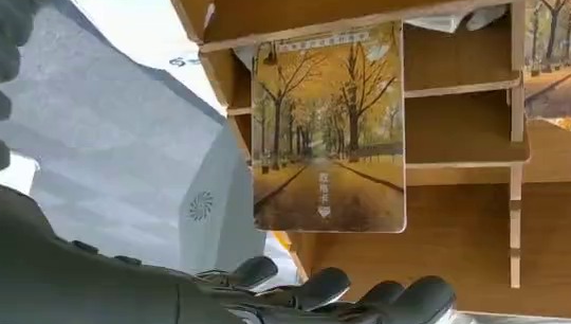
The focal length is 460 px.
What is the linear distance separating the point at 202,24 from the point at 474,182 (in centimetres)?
16.3

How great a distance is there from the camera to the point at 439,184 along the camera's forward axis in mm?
251

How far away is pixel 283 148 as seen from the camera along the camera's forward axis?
16.9 cm

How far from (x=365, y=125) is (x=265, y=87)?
4.2 centimetres

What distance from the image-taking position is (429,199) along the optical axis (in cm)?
25.3

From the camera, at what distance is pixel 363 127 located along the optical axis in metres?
0.155

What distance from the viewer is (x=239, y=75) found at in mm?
184

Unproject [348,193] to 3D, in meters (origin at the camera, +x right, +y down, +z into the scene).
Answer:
(0.022, 0.011, 0.157)

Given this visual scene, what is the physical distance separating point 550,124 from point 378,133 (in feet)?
0.337

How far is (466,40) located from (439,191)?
0.117 metres

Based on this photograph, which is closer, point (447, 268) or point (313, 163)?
point (313, 163)

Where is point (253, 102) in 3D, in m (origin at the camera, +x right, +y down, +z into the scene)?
(-0.012, -0.022, 0.176)

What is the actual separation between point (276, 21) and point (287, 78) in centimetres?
2.1

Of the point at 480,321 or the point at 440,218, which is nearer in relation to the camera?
the point at 440,218

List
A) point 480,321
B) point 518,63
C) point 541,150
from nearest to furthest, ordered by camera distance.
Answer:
point 518,63 → point 541,150 → point 480,321

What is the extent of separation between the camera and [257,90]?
17.5 cm

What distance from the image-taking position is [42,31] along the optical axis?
5.287 ft

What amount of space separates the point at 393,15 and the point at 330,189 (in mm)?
60

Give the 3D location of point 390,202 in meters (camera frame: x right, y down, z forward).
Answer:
(0.035, 0.014, 0.150)

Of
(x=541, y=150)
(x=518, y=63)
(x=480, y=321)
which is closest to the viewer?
(x=518, y=63)

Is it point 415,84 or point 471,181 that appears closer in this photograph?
point 415,84

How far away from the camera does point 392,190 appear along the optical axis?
0.150 m

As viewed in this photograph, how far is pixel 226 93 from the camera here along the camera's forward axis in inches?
7.01
